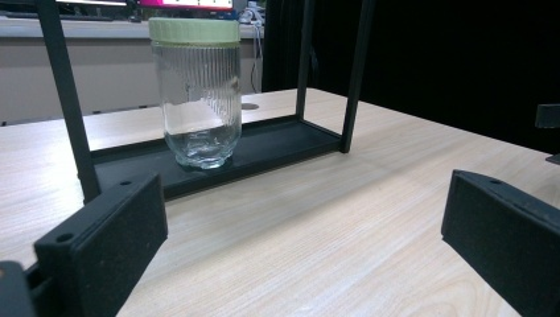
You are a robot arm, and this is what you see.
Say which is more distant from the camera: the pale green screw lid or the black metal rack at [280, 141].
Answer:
The black metal rack.
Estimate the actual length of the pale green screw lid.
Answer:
7.2 centimetres.
